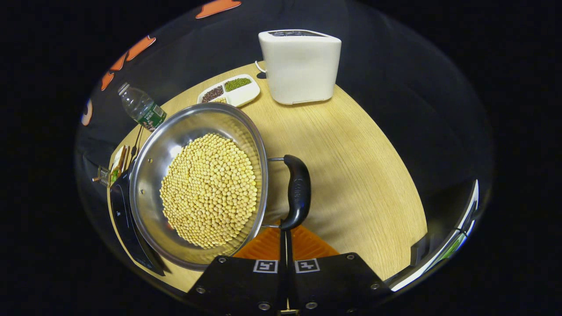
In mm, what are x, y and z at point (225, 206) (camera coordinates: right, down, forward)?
(-68, 52, 174)

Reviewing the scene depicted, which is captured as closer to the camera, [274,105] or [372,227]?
[372,227]

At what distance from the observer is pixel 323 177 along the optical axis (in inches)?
6.83

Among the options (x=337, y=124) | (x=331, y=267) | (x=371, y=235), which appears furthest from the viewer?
(x=337, y=124)

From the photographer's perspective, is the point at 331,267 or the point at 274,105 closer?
the point at 331,267

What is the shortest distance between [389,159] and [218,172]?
0.247 meters

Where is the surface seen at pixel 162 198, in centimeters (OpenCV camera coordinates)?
(-20.5, 5.4, 19.3)

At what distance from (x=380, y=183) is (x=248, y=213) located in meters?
0.177

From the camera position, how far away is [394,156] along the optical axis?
164 millimetres

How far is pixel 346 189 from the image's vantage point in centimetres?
16.3

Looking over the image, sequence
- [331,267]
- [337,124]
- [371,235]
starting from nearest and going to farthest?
[331,267] < [371,235] < [337,124]

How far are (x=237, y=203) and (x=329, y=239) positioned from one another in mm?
123

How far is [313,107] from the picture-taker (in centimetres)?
21.4

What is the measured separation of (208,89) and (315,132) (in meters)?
0.297

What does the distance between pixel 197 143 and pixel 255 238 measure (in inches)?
7.66

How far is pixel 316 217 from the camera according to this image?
15.8 cm

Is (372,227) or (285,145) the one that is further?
(285,145)

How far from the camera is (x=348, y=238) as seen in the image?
142 mm

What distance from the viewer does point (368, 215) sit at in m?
0.147

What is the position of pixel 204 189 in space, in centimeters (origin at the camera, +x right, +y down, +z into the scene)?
(-10.4, 2.9, 18.8)

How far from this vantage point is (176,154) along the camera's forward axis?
21.5cm

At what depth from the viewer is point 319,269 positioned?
57 mm

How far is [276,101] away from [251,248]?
0.824 feet
